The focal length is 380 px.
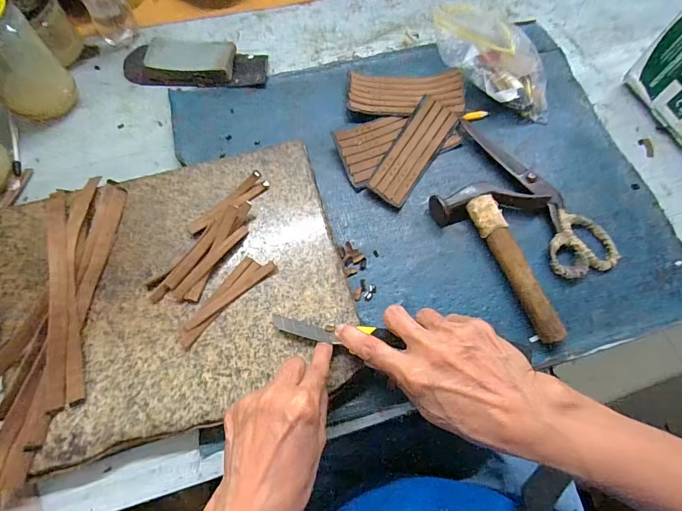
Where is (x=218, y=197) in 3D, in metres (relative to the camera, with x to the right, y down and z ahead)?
(-0.125, -0.059, 0.390)

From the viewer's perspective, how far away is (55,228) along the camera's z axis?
0.342 meters

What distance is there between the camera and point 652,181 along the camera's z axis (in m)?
0.423

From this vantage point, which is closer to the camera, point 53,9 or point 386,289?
point 386,289

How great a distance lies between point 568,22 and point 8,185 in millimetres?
704

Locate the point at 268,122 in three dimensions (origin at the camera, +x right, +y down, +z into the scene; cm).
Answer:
(-8.6, -15.7, 45.3)

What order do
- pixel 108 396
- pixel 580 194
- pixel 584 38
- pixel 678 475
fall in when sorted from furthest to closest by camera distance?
pixel 584 38, pixel 580 194, pixel 108 396, pixel 678 475

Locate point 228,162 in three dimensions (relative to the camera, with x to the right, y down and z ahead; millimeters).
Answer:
(-119, -98, 403)

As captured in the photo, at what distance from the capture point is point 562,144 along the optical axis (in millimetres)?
440

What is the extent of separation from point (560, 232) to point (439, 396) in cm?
24.1

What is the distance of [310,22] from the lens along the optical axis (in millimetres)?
510

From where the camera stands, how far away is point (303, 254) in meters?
0.369

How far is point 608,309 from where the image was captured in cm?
37.5

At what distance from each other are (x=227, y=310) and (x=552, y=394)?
0.870ft

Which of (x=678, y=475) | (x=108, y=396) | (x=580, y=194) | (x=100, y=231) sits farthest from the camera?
(x=580, y=194)

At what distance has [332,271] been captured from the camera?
0.364m

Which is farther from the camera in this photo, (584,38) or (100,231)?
(584,38)

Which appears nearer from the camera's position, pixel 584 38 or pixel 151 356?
pixel 151 356

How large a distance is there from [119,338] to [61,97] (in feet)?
0.997

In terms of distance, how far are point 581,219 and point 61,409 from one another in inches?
20.36

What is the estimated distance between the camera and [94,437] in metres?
0.310

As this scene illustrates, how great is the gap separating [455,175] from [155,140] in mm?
350

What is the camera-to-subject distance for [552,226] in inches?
15.70
